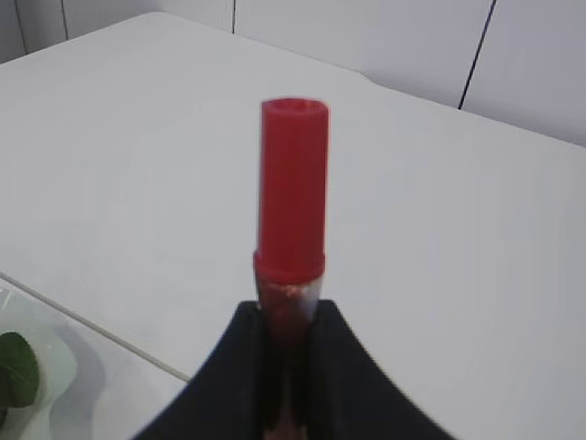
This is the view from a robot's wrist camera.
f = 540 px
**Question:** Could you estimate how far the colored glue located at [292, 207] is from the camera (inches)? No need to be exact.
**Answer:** 4 in

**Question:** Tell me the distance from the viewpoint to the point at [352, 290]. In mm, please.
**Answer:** 471 mm

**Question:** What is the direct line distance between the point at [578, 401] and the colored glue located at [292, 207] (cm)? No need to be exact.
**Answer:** 39 cm

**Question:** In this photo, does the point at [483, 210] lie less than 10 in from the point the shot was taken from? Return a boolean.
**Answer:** false

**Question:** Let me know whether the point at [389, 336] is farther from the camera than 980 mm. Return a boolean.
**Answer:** false

